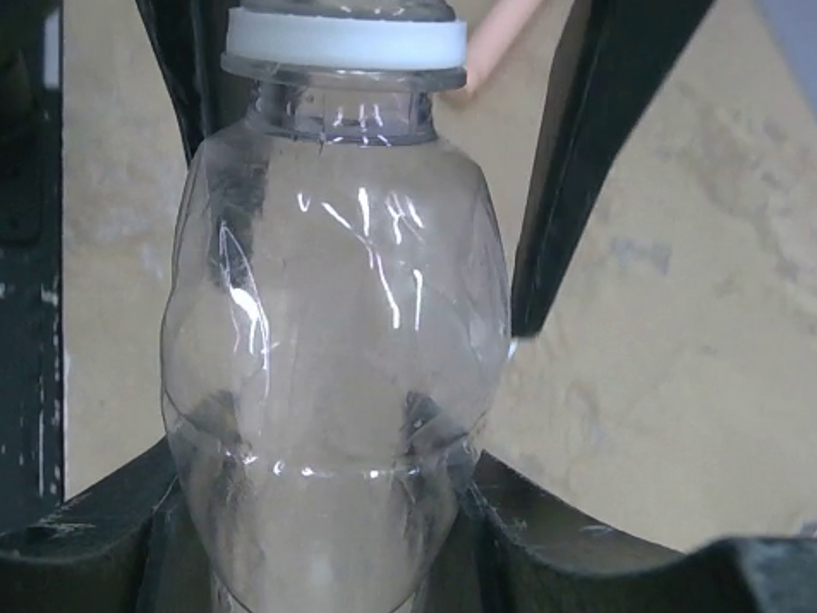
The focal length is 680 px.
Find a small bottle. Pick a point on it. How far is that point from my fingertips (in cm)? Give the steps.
Where the fingertips would meet: at (322, 409), depth ≈ 14.9 cm
Small bottle: at (337, 321), depth ≈ 8.2 cm
Ahead = object depth - fingertip depth = 8.2 - 14.9 = -6.7 cm
Right of the fingertips ≈ 0.2 cm
Down from the fingertips ≈ -1.9 cm
Total distance = √(ahead² + right² + down²) = √((-6.7)² + 0.2² + (-1.9)²) = 7.0 cm
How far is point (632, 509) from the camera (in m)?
0.45
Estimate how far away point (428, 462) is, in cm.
8.6
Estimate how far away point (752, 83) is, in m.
0.66
